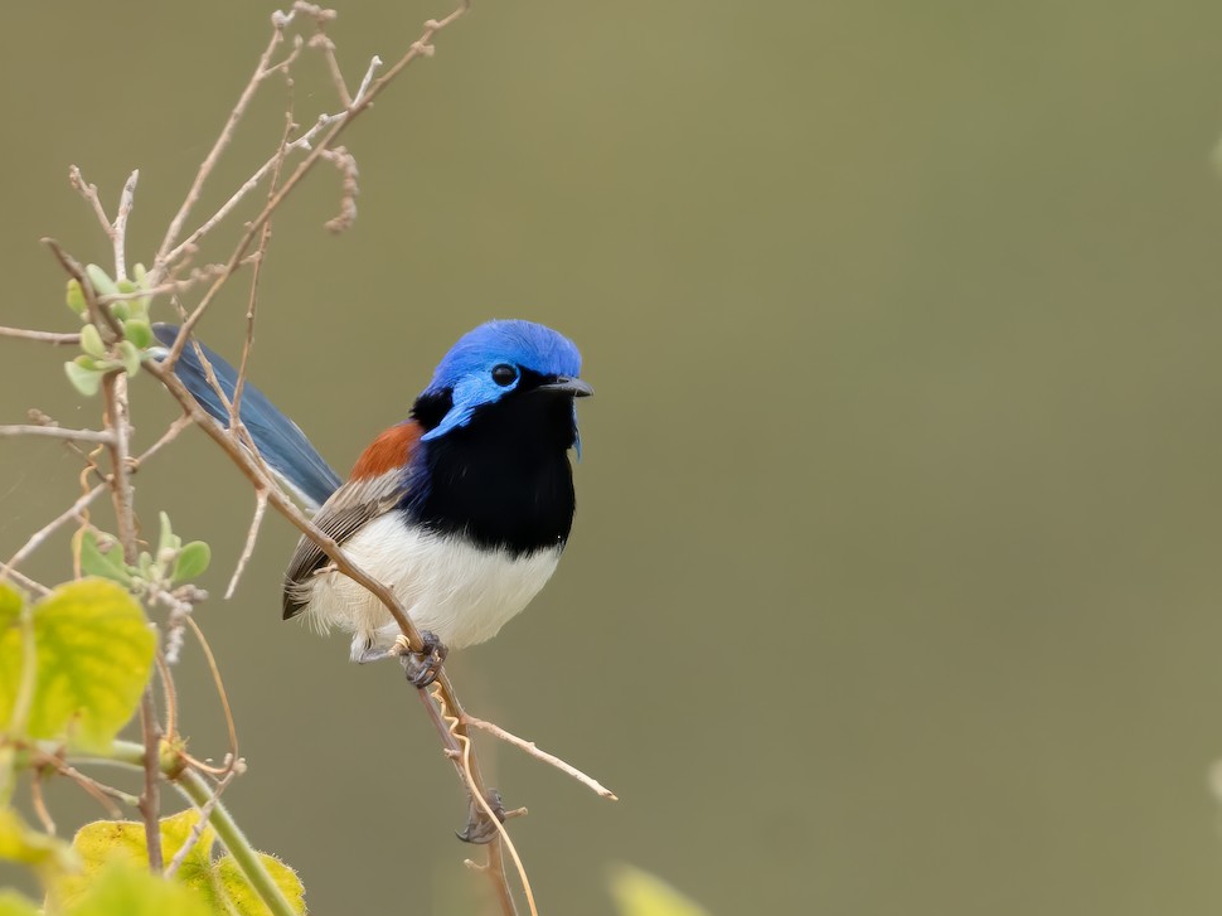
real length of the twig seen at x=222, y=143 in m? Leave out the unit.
0.057
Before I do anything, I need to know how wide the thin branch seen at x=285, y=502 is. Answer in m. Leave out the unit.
0.003
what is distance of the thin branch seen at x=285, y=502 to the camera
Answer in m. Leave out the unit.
0.438
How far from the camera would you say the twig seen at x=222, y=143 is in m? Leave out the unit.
0.479
